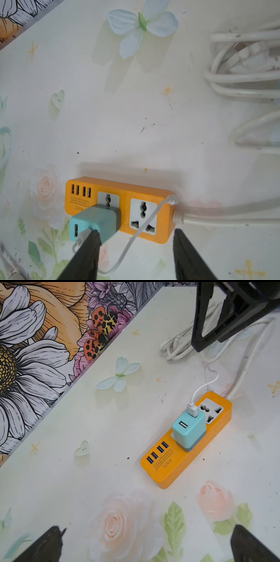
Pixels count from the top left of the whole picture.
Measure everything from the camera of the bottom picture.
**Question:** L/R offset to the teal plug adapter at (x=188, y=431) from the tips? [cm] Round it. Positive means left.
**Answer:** -5

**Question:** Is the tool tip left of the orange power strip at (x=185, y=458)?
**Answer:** Yes

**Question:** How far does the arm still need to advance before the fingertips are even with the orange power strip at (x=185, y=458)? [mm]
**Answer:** 155

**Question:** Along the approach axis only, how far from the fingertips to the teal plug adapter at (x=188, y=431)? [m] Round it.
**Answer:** 0.14

